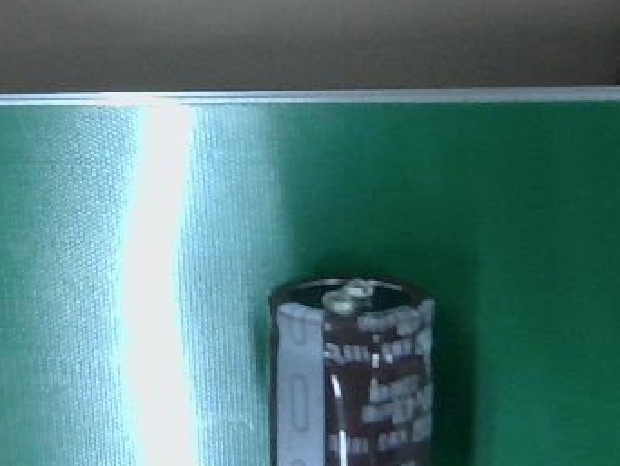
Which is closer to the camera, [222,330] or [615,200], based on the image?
[615,200]

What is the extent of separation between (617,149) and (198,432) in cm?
10.3

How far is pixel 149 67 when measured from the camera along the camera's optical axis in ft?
0.780

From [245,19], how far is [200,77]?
0.021 m

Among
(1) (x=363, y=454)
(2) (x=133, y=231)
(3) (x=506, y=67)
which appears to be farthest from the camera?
(3) (x=506, y=67)

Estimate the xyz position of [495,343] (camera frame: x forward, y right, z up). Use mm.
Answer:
(164, 36, -21)

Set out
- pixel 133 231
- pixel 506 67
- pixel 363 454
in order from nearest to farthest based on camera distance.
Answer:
pixel 363 454
pixel 133 231
pixel 506 67

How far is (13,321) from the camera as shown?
186mm

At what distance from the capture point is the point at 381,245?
16.5 cm

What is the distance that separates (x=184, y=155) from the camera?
0.169 m

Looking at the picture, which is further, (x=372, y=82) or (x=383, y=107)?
(x=372, y=82)

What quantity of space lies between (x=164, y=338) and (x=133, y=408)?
0.018 metres

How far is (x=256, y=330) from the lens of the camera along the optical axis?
174mm

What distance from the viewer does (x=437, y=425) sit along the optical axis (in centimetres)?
17.0

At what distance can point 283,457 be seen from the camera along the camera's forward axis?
0.158m

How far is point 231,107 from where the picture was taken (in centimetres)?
16.5

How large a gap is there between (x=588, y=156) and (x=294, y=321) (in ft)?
0.200

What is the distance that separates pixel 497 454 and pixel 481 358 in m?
0.020

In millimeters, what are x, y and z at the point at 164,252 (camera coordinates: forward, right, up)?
(175, -31, -4)

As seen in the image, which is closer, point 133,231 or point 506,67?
point 133,231

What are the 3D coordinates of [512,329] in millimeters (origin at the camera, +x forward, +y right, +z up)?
(162, 39, -18)

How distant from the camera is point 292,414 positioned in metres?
0.155
